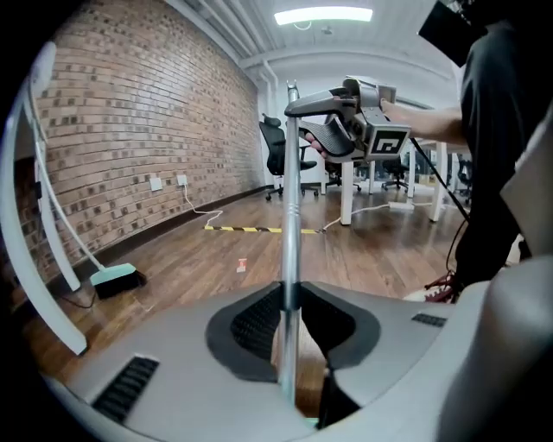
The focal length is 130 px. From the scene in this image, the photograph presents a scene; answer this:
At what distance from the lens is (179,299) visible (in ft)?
0.95

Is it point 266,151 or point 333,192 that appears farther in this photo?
point 266,151

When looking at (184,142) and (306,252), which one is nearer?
(306,252)

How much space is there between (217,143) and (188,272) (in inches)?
57.23

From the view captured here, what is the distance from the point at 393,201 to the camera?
44.73 inches

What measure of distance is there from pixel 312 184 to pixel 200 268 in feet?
8.18

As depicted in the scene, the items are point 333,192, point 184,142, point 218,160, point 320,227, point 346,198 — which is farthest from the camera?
point 333,192

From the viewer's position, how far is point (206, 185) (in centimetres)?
120.8

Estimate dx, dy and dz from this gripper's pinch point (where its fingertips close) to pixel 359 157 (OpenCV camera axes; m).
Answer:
(0.098, -0.138, 0.050)

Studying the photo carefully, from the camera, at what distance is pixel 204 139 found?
1109 mm

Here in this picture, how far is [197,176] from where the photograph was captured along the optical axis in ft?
3.58

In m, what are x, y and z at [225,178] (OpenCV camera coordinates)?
(-0.736, -0.484, 1.499)

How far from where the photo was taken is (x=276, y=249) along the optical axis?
55.4 centimetres

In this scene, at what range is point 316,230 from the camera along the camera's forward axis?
0.70 m

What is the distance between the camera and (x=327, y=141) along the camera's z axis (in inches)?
6.44

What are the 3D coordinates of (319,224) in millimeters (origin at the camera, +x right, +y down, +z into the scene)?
(216, 43, 789)

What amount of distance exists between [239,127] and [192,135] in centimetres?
96.5

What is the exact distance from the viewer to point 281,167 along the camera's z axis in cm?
144.7

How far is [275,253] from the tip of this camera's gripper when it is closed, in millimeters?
432

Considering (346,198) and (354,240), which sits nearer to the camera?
(354,240)

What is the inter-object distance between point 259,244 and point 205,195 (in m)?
0.98

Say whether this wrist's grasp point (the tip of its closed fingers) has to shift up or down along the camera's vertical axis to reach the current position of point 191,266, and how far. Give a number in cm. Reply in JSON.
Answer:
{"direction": "down", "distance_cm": 14.8}

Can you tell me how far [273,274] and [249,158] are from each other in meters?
2.11

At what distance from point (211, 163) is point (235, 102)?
45.41 inches

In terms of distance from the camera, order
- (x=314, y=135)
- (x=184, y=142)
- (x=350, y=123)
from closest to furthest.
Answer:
(x=350, y=123) → (x=314, y=135) → (x=184, y=142)

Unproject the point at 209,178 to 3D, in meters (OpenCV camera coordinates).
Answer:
(-0.799, -0.416, 1.248)

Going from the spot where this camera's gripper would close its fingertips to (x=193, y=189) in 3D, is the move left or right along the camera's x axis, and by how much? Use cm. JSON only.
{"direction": "left", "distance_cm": 85.6}
